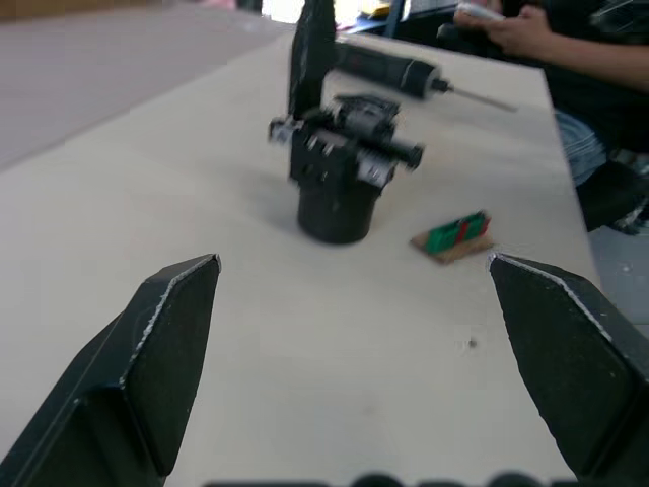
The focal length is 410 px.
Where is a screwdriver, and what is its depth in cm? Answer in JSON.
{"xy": [411, 76], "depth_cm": 45.2}
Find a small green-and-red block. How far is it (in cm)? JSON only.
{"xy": [444, 237], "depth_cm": 25.4}
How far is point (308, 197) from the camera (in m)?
0.237
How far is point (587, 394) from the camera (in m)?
0.068
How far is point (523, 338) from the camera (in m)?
0.087
